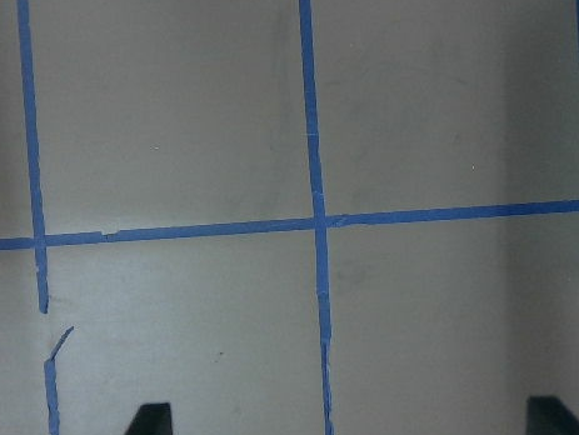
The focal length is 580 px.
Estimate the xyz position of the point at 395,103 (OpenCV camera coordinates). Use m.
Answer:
(0.092, -0.099, 0.500)

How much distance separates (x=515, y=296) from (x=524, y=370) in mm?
66

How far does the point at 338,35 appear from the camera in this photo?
498 millimetres

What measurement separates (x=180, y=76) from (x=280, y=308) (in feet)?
0.723

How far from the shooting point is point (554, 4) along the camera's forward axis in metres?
0.490

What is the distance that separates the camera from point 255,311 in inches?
20.36

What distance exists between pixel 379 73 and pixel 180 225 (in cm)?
21.9

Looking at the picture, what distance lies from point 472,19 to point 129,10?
296 mm

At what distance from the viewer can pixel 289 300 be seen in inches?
20.30

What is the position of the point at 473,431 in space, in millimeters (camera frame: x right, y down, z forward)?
(163, 191, 518)

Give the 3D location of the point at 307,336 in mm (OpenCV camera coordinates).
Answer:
(16, 106, 517)

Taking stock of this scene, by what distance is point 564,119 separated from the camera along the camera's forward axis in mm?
496

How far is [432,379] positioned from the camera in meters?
0.516

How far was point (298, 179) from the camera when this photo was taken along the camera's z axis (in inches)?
19.99

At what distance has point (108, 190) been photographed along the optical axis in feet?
1.687

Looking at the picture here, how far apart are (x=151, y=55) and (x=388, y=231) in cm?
25.7

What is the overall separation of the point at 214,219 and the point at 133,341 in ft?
0.431

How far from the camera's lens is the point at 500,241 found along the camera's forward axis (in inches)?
19.91
